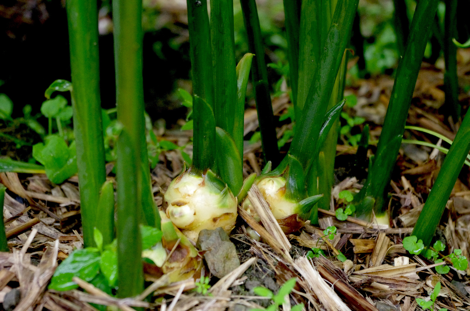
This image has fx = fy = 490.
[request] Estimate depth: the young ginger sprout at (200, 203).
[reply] About 29 cm
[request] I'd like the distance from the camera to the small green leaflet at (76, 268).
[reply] About 26 cm
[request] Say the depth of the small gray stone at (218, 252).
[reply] About 29 cm
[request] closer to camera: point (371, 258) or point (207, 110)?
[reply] Point (207, 110)
